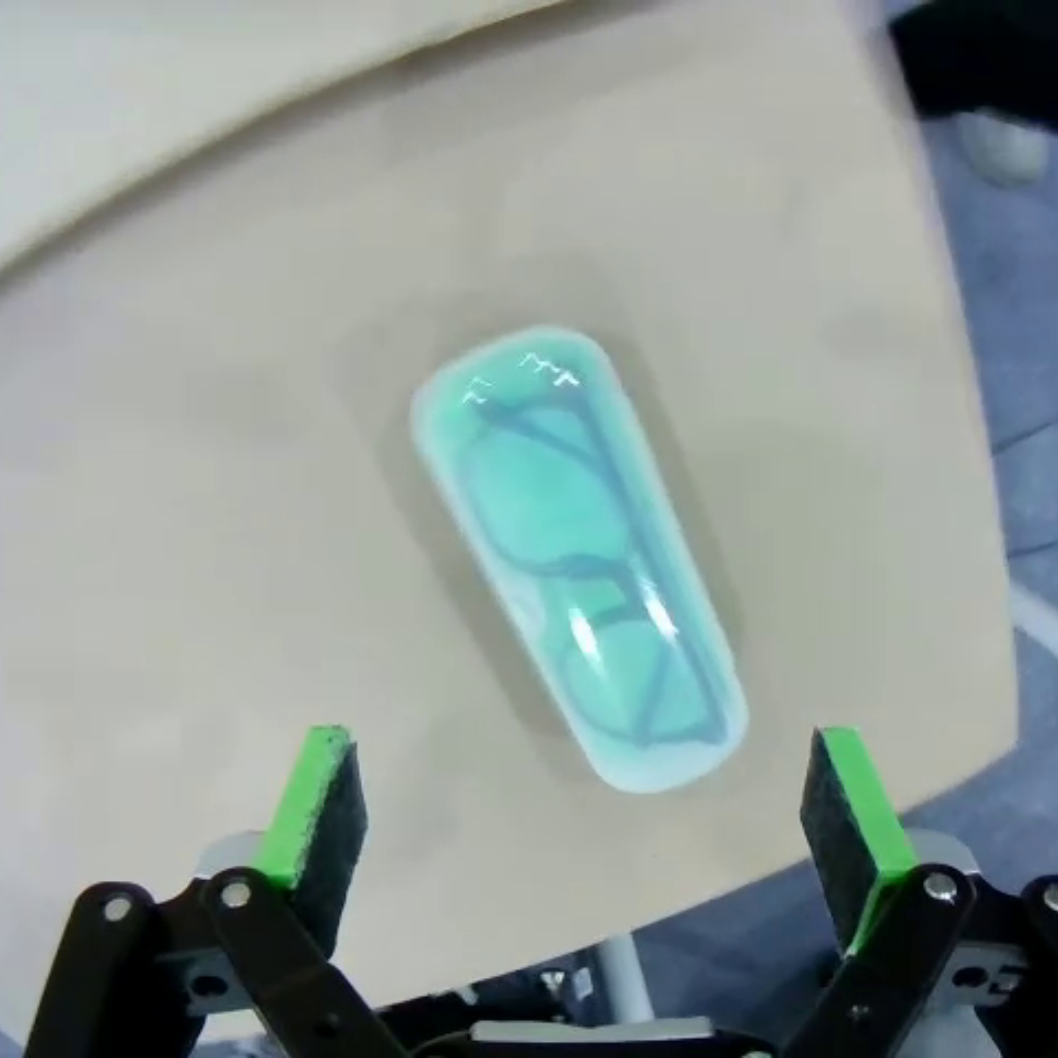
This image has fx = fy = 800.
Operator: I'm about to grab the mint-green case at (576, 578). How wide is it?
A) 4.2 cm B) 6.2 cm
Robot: B
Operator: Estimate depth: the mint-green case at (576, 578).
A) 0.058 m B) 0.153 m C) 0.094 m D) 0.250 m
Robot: D
